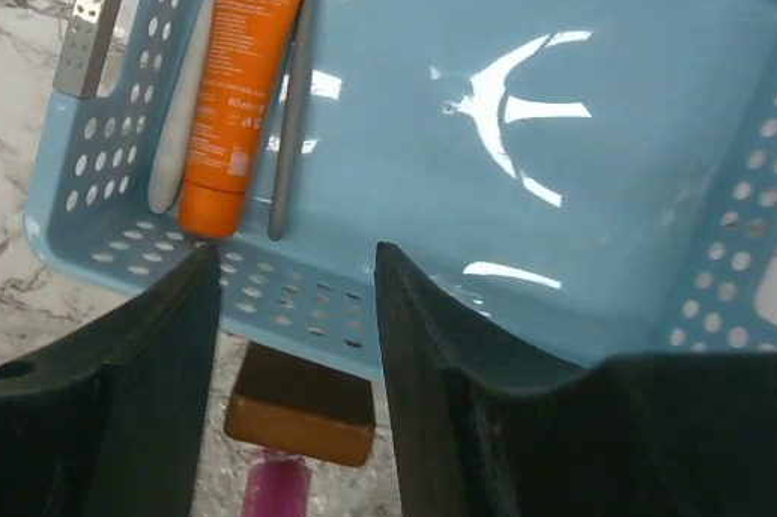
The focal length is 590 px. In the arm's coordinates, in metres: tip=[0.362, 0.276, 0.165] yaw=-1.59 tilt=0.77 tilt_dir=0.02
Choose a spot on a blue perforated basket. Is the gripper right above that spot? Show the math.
Blue perforated basket: at (334, 301)
Going straight down, the gripper lands at: (324, 193)
Gap right in the image ≈ 0.005 m
Gap up in the image ≈ -0.045 m
Image right, in the arm's axes = (cos(yaw), sin(yaw)) = (cos(-1.59), sin(-1.59)) = (-0.019, -1.000)
Image up, in the arm's axes = (-sin(yaw), cos(yaw)) = (1.000, -0.019)
Move = gap right × image right + gap up × image up = 0.005 × (-0.019, -1.000) + (-0.045) × (1.000, -0.019) = (-0.045, -0.004) m
New position = tip + move = (0.362, 0.276) + (-0.045, -0.004) = (0.317, 0.272) m
Distance to move = √((-0.045)² + (-0.004)²) = 0.045 m
Lined up (within 0.02 m)? 0.045 ≥ 0.02, so no
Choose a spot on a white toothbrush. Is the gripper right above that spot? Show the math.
White toothbrush: at (197, 42)
Going straight down, the gripper lands at: (324, 193)
Gap right in the image ≈ -0.058 m
Gap up in the image ≈ 0.074 m
Image right, in the arm's axes = (cos(yaw), sin(yaw)) = (cos(-1.59), sin(-1.59)) = (-0.019, -1.000)
Image up, in the arm's axes = (-sin(yaw), cos(yaw)) = (1.000, -0.019)
Move = gap right × image right + gap up × image up = -0.058 × (-0.019, -1.000) + 0.074 × (1.000, -0.019) = (0.075, 0.057) m
New position = tip + move = (0.362, 0.276) + (0.075, 0.057) = (0.437, 0.333) m
Distance to move = √(0.075² + 0.057²) = 0.094 m
Lined up (within 0.02 m)? 0.094 ≥ 0.02, so no
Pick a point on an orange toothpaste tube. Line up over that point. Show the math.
Orange toothpaste tube: at (239, 74)
Going straight down, the gripper lands at: (324, 193)
Gap right in the image ≈ -0.035 m
Gap up in the image ≈ 0.056 m
Image right, in the arm's axes = (cos(yaw), sin(yaw)) = (cos(-1.59), sin(-1.59)) = (-0.019, -1.000)
Image up, in the arm's axes = (-sin(yaw), cos(yaw)) = (1.000, -0.019)
Move = gap right × image right + gap up × image up = -0.035 × (-0.019, -1.000) + 0.056 × (1.000, -0.019) = (0.057, 0.034) m
New position = tip + move = (0.362, 0.276) + (0.057, 0.034) = (0.419, 0.310) m
Distance to move = √(0.057² + 0.034²) = 0.066 m
Lined up already (within 0.02 m)? 0.066 ≥ 0.02, so no
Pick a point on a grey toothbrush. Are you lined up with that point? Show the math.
Grey toothbrush: at (304, 42)
Going straight down, the gripper lands at: (324, 193)
Gap right in the image ≈ -0.007 m
Gap up in the image ≈ 0.072 m
Image right, in the arm's axes = (cos(yaw), sin(yaw)) = (cos(-1.59), sin(-1.59)) = (-0.019, -1.000)
Image up, in the arm's axes = (-sin(yaw), cos(yaw)) = (1.000, -0.019)
Move = gap right × image right + gap up × image up = -0.007 × (-0.019, -1.000) + 0.072 × (1.000, -0.019) = (0.072, 0.006) m
New position = tip + move = (0.362, 0.276) + (0.072, 0.006) = (0.434, 0.282) m
Distance to move = √(0.072² + 0.006²) = 0.072 m
Lined up (within 0.02 m)? 0.072 ≥ 0.02, so no
